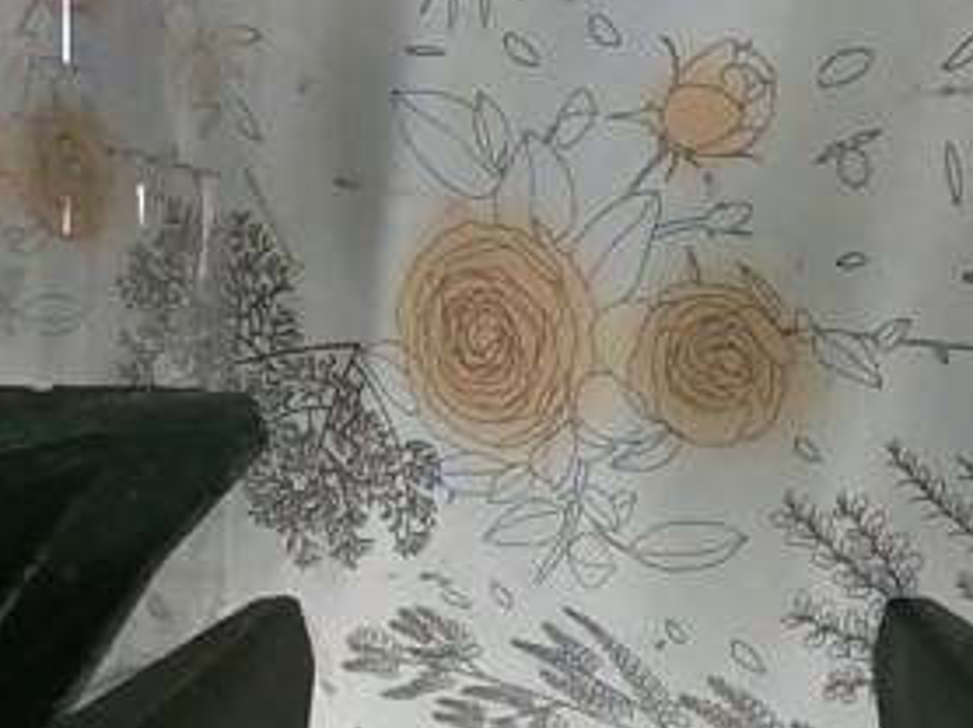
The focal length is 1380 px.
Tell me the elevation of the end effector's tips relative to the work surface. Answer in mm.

73

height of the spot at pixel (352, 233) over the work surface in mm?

0

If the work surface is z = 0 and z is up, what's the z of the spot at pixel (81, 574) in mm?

63

